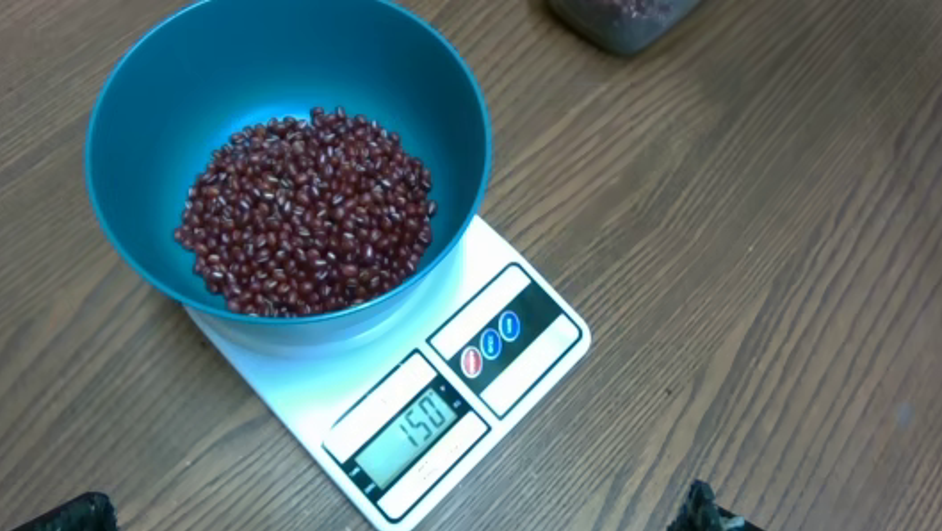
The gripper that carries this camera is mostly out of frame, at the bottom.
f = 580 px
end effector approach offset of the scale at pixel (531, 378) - 18.8 cm
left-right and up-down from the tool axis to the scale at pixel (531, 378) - Right 6.6 cm / down 8.7 cm
